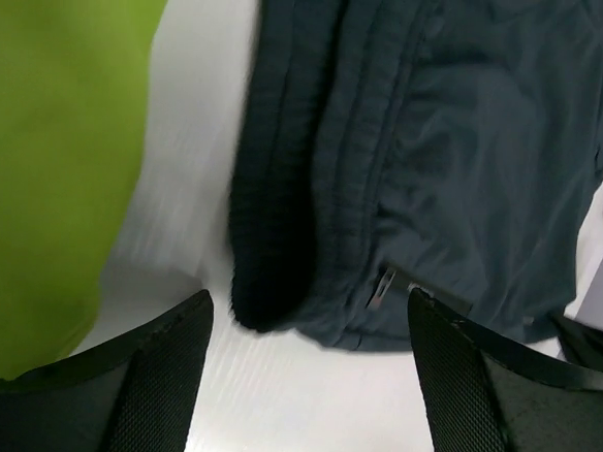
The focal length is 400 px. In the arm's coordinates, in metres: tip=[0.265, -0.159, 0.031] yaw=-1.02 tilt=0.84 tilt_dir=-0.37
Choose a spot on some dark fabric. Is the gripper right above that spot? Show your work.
Dark fabric: pixel (436, 138)
Going straight down, the gripper lands at: (304, 296)
Gap right in the image ≈ 0.091 m
Gap up in the image ≈ 0.046 m
Image right, in the arm's axes = (cos(yaw), sin(yaw)) = (cos(-1.02), sin(-1.02)) = (0.523, -0.852)
Image up, in the arm's axes = (-sin(yaw), cos(yaw)) = (0.852, 0.523)
Move = gap right · image right + gap up · image up = 0.091 · (0.523, -0.852) + 0.046 · (0.852, 0.523) = (0.087, -0.053) m
Goal = tip + move = (0.265, -0.159) + (0.087, -0.053) = (0.352, -0.212) m
Distance to move = √(0.087² + (-0.053)²) = 0.102 m
Lined up (within 0.02 m)? 0.102 ≥ 0.02, so no
